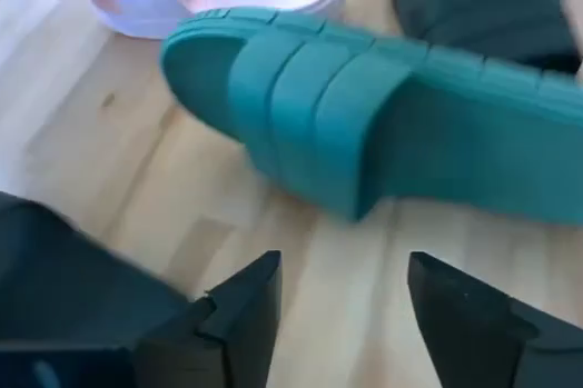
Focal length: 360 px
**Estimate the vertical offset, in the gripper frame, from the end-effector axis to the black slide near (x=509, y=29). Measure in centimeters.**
up by 8.2

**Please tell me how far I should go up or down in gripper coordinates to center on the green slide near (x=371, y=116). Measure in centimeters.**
up by 3.8

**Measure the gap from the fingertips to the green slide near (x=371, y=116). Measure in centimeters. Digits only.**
7.3

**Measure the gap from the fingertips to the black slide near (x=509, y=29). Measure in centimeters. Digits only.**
20.6

